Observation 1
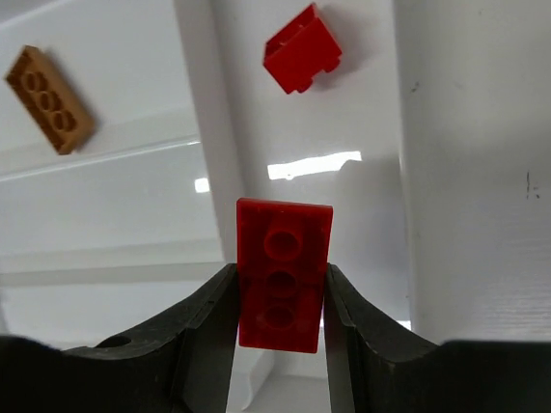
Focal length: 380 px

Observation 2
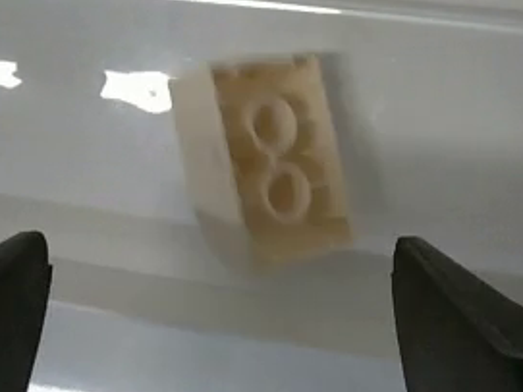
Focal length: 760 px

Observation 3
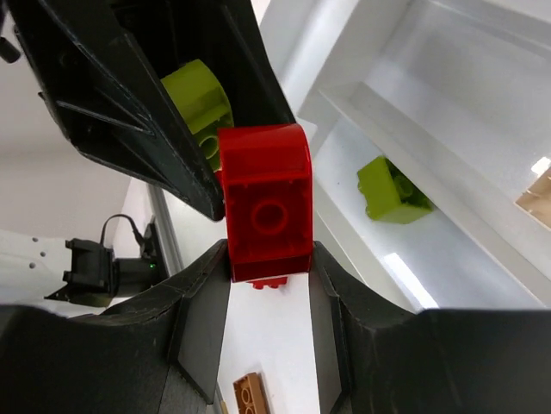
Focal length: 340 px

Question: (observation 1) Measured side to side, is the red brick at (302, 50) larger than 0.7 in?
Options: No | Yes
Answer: Yes

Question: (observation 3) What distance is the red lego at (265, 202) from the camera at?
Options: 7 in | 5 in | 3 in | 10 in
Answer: 5 in

